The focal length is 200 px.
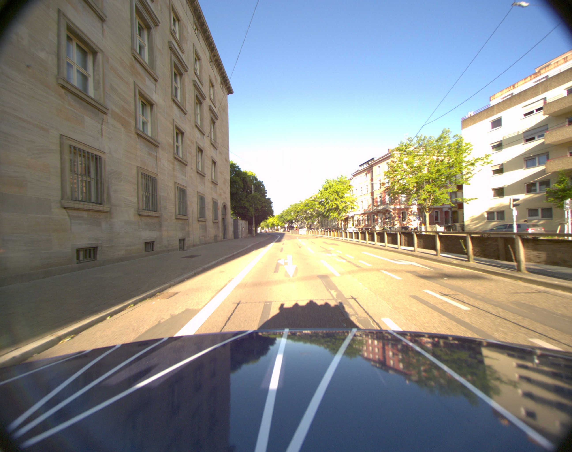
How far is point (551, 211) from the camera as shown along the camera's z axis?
20.0 m

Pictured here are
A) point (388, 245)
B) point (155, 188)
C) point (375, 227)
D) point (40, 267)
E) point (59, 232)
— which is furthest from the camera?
point (375, 227)

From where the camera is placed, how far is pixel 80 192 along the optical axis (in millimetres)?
7215

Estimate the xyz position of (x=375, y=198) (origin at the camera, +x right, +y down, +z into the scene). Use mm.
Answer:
(19748, -6688, 44716)

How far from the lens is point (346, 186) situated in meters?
48.4

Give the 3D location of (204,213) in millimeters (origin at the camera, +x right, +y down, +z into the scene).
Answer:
(-7357, -1338, 17939)

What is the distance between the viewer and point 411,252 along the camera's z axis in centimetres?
1024

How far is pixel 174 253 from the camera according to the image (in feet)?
42.7

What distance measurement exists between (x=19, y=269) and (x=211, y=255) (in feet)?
24.4

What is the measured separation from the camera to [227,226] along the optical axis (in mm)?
25303

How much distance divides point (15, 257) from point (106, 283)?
2144 mm

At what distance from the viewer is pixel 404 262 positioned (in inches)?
326

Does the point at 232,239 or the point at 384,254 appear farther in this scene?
the point at 232,239

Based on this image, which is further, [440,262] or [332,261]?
[332,261]

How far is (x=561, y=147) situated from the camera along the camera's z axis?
19.3 meters

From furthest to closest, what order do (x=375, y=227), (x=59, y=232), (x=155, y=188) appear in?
(x=375, y=227), (x=155, y=188), (x=59, y=232)

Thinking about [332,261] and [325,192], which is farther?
[325,192]

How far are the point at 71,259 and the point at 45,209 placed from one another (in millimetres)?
1783

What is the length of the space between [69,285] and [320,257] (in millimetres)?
9288

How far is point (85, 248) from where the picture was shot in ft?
24.3

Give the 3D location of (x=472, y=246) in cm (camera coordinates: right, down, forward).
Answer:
(611, 61, 662)

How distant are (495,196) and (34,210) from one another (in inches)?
1488

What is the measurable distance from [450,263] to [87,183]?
14.0 meters
